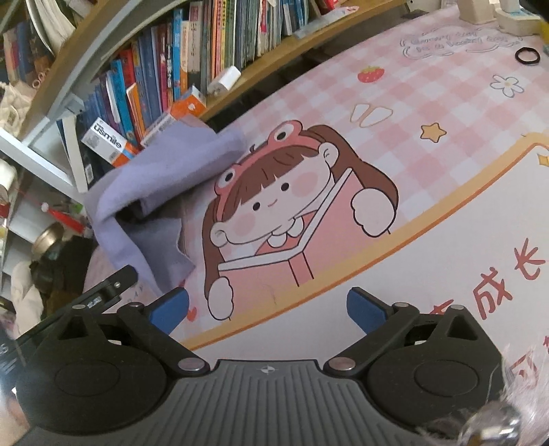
**Determine whether the spot at pixel (x=150, y=273) or the spot at pixel (x=136, y=330) is closer to the camera.**
The spot at pixel (x=136, y=330) sits closer.

**Determine whether the spot at pixel (x=242, y=215) or the spot at pixel (x=423, y=222) is closer to the camera.**
The spot at pixel (x=423, y=222) sits closer.

**Determine whether the spot at pixel (x=315, y=69) or the spot at pixel (x=78, y=96) is closer to the camera.**
The spot at pixel (x=315, y=69) sits closer.

